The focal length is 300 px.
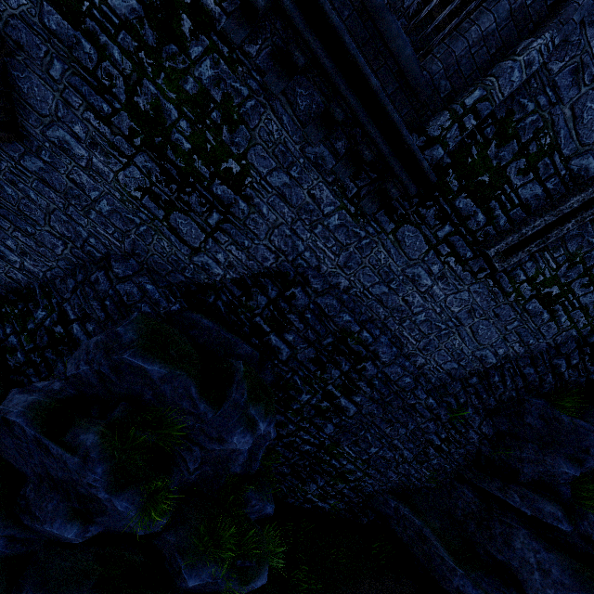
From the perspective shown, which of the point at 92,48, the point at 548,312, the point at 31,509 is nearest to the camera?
the point at 92,48

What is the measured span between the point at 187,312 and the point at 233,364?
1.72 meters

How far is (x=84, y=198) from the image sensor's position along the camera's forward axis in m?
6.36

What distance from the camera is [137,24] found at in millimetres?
4781

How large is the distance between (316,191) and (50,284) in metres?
7.01

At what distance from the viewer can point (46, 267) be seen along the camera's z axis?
289 inches

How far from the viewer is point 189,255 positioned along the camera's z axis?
23.0ft

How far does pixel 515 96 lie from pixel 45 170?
8.98m

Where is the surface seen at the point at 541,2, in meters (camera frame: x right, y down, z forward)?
(3.90, -4.71, 4.74)

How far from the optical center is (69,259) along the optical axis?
23.6ft

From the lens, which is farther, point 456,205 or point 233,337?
point 233,337

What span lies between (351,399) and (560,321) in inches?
228

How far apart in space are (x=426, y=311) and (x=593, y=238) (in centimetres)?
369

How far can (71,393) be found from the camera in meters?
6.25

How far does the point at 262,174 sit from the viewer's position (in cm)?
595

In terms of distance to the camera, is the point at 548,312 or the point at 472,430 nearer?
the point at 548,312

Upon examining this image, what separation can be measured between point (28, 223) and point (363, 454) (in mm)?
11325

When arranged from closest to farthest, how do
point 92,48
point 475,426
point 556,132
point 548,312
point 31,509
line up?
point 92,48
point 556,132
point 31,509
point 548,312
point 475,426

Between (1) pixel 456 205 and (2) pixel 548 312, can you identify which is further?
(2) pixel 548 312

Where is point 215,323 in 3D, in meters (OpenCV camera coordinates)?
(-2.02, 0.66, 7.39)

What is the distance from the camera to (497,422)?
934 centimetres

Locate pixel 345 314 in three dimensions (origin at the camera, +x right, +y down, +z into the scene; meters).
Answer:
(1.22, 0.43, 7.43)

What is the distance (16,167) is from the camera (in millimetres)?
6066
